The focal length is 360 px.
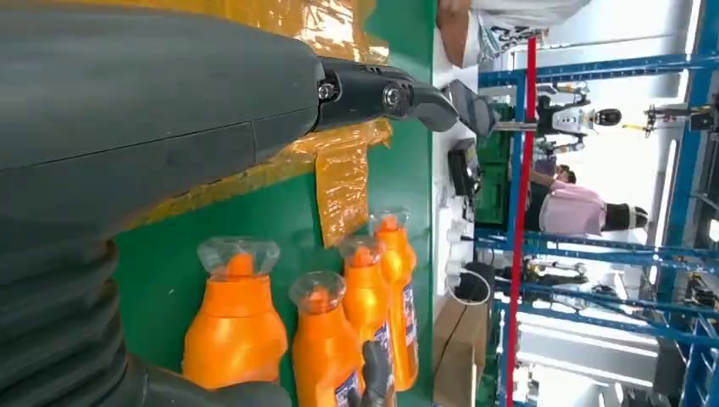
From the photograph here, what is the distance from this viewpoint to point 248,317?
0.281 metres

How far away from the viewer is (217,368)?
266 mm

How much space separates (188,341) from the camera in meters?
0.282

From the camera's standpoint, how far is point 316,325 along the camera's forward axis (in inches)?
15.60

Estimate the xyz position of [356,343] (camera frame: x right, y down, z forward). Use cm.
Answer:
(-1.1, 16.6, 43.5)

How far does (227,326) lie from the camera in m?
0.274

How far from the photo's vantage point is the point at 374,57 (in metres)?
0.567

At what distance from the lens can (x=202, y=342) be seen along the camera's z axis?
0.272 m

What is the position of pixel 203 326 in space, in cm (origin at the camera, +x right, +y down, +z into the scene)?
(-12.4, 9.3, 27.7)

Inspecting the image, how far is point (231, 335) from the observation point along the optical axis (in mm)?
273

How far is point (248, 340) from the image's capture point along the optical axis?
0.275 metres
